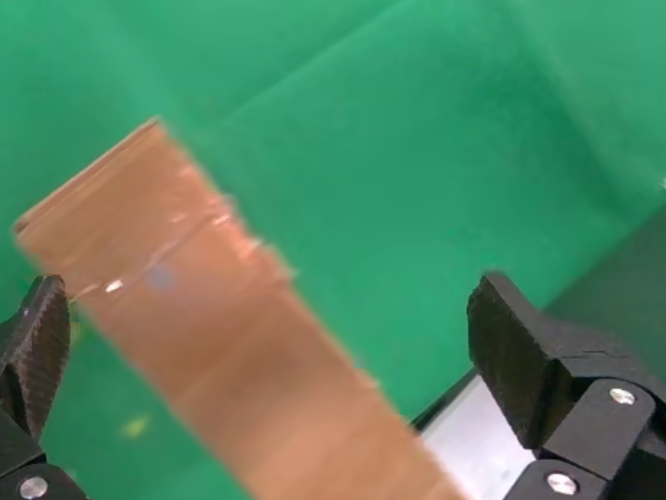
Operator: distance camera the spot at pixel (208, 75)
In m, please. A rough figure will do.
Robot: 0.42
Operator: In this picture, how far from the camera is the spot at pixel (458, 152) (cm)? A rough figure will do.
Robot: 50
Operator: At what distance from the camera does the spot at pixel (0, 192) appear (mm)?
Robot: 366
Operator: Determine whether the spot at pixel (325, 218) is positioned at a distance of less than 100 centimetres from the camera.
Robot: yes
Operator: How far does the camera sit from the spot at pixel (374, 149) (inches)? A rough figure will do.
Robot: 19
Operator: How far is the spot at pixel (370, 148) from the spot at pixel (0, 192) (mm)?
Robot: 257
